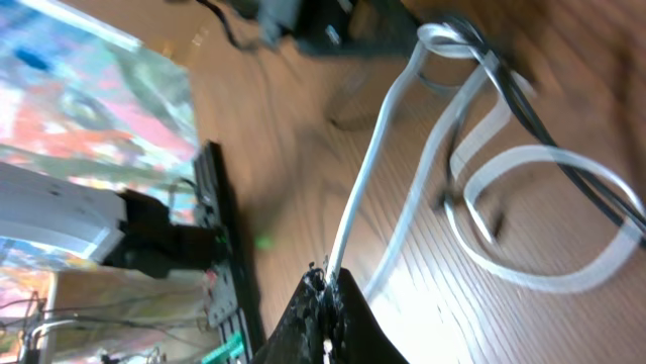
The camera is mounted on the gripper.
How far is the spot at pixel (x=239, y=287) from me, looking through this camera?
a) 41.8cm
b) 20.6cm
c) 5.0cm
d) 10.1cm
a
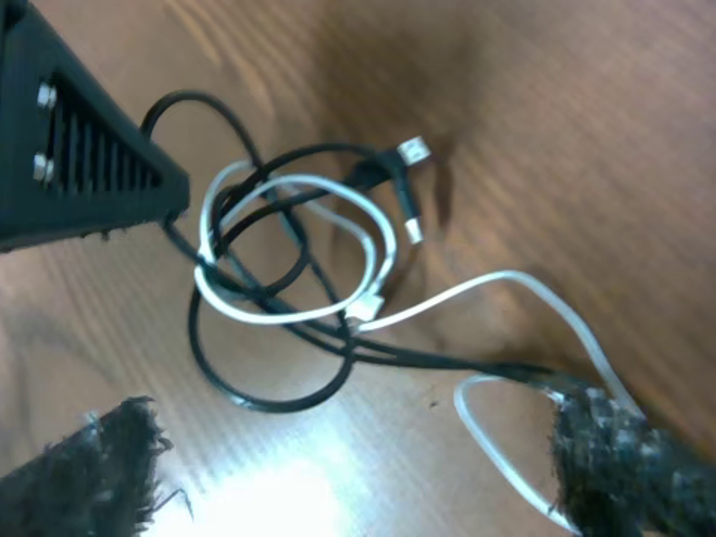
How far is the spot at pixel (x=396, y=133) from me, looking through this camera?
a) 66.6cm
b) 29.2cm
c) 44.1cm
b
